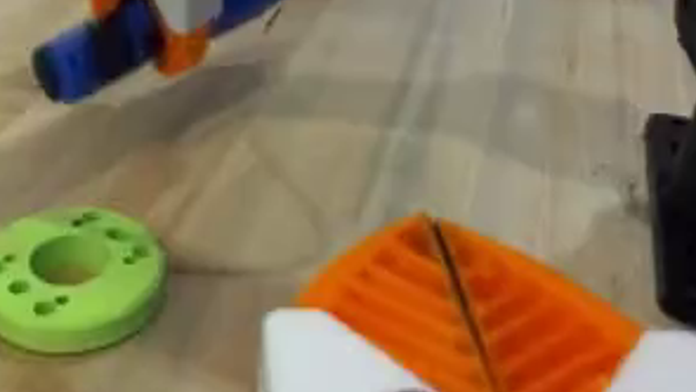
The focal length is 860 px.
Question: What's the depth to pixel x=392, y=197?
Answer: It's 499 mm away.

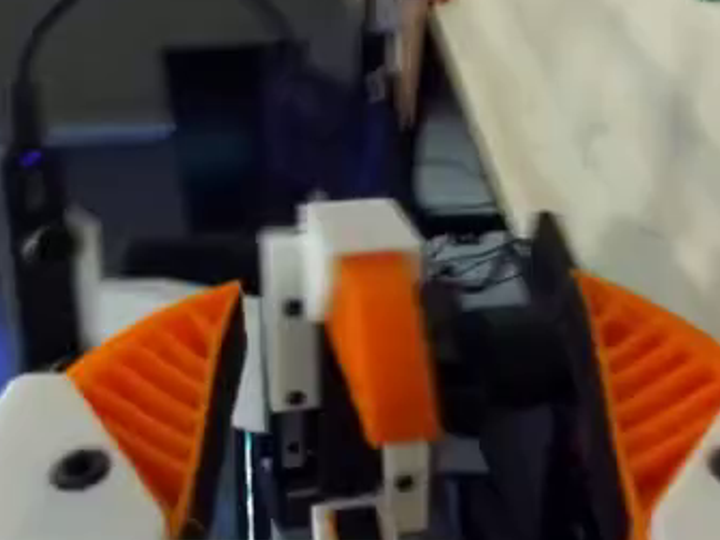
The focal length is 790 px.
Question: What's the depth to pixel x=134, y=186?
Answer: It's 3100 mm away.

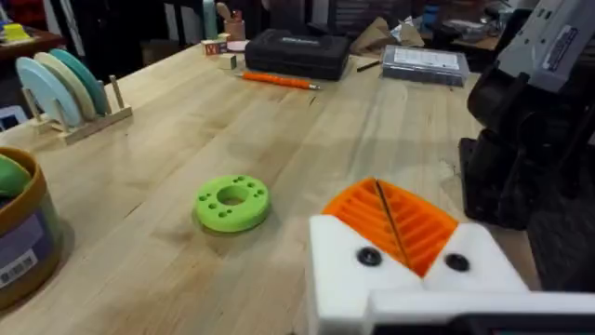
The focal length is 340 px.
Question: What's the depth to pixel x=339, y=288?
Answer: It's 103 mm away.

